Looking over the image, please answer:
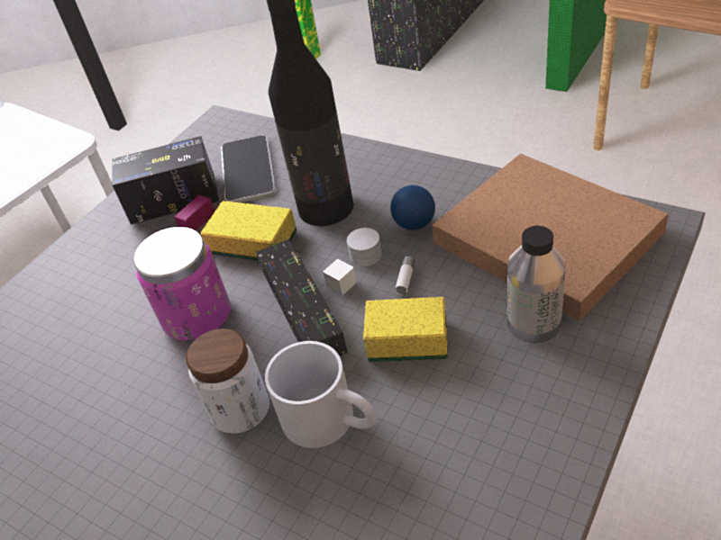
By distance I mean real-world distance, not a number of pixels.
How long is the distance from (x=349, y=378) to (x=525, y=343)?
19.2 centimetres

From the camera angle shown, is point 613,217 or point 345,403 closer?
point 345,403

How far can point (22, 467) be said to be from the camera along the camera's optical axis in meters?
0.757

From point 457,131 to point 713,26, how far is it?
833 millimetres

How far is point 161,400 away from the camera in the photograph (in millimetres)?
795

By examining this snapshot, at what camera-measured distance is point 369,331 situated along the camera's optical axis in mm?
772

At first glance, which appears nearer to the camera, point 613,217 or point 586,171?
point 613,217

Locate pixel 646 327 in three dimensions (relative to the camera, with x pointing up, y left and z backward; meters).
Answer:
(-0.061, -0.303, -0.777)

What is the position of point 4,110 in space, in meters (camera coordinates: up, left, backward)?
(0.429, 0.956, -1.967)

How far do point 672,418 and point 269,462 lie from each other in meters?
1.131

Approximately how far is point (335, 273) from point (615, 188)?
1475 mm

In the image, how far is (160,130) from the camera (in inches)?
104.99

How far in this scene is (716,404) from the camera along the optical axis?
5.141 feet

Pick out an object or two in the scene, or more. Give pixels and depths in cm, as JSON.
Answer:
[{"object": "cube", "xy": [340, 276], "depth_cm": 85.7}, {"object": "box", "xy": [562, 205], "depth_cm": 88.5}, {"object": "cylinder", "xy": [364, 247], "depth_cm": 88.5}, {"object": "bottle", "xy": [307, 123], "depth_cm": 85.6}]

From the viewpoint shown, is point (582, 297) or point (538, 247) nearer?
point (538, 247)

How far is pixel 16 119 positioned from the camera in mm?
1922

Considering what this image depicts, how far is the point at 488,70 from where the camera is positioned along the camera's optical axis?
2653mm

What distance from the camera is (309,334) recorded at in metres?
0.785
